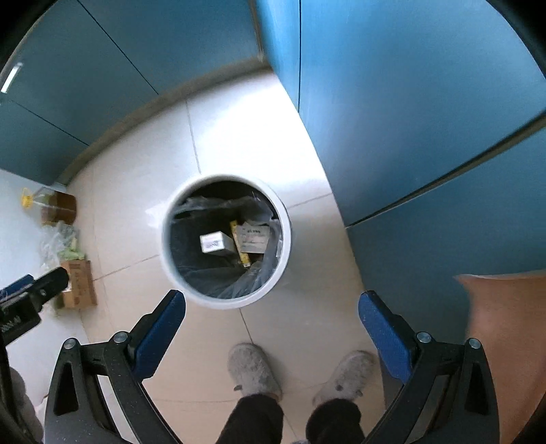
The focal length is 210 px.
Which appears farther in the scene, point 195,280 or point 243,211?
point 243,211

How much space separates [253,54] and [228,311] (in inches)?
35.85

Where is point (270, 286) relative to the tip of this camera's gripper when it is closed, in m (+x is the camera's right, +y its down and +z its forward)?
(-0.003, 0.053, 0.208)

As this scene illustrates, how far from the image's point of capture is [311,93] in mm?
360

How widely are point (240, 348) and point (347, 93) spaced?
2.232 feet

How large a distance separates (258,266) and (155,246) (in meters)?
0.391

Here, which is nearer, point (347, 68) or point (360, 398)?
point (347, 68)

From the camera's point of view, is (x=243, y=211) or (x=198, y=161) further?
(x=198, y=161)

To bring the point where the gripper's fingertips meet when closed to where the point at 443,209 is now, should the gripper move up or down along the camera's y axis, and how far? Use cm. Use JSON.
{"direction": "up", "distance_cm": 5.7}

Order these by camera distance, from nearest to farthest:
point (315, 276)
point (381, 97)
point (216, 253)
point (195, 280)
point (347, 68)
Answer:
point (381, 97), point (347, 68), point (195, 280), point (216, 253), point (315, 276)

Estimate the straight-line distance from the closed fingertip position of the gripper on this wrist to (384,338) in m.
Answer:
0.074

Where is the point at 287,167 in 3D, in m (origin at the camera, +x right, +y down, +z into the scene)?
(0.051, -0.202, 0.630)

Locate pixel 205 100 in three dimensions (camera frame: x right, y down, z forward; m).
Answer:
(-0.263, -0.526, 0.688)

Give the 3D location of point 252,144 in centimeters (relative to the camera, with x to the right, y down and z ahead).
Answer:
(-6.3, -29.1, 64.9)

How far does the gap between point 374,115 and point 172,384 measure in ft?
3.280

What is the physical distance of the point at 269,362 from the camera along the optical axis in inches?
22.95

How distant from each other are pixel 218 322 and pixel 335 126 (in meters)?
0.624

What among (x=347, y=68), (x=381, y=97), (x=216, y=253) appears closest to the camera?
(x=381, y=97)

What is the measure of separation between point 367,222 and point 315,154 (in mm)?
362

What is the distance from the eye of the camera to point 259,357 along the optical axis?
1.823ft

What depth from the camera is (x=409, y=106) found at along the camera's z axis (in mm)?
130

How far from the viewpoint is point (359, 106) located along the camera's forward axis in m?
0.216

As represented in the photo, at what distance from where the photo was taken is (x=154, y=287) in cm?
64.3

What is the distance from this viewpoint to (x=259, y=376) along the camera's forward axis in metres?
0.512

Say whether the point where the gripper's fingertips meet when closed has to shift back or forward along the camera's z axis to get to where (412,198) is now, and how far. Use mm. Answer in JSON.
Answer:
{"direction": "forward", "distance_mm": 60}

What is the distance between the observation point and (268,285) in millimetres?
338

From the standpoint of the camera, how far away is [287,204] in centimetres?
62.2
